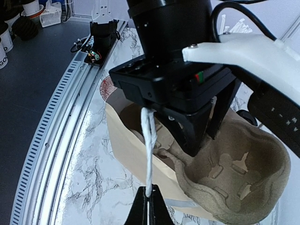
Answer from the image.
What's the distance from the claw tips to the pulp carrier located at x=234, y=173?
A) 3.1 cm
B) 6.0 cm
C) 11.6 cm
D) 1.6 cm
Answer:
C
